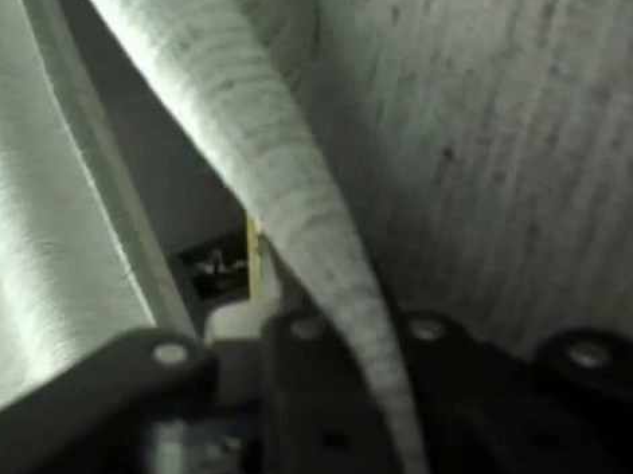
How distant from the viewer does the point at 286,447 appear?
9.9 centimetres

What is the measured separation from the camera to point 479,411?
0.109 m

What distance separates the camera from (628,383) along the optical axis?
0.124 metres

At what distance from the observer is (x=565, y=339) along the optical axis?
133 mm

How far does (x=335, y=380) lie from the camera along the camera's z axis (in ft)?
0.388

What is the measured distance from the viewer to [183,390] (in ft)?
0.383

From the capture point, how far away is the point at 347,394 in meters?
0.111

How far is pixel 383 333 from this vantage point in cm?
12.7
